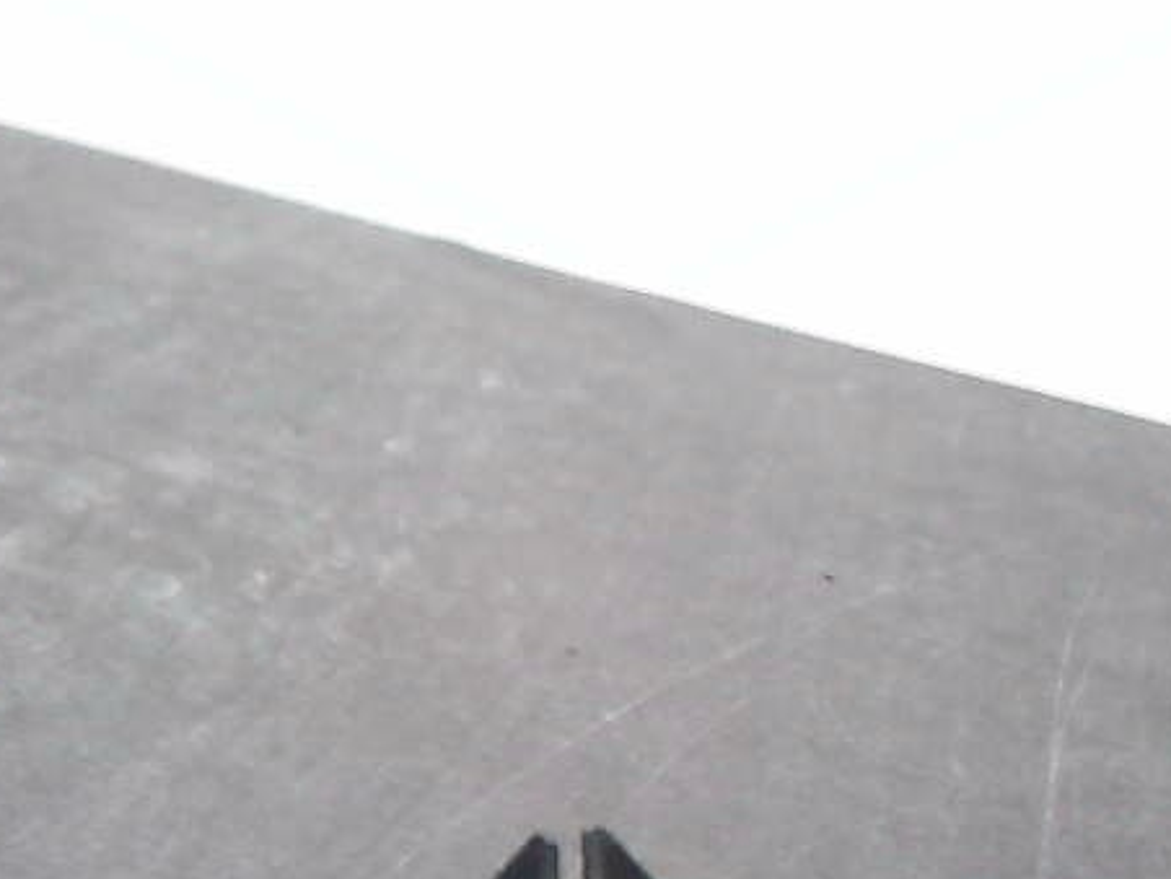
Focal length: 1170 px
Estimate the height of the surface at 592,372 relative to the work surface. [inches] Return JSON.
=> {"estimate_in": 0.0}
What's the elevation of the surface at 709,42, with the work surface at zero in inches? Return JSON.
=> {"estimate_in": 5.7}
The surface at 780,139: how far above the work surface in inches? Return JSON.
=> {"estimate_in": 4.2}
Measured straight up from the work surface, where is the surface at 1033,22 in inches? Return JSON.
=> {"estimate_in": 7.3}
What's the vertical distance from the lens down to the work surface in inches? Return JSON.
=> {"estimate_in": 9.0}
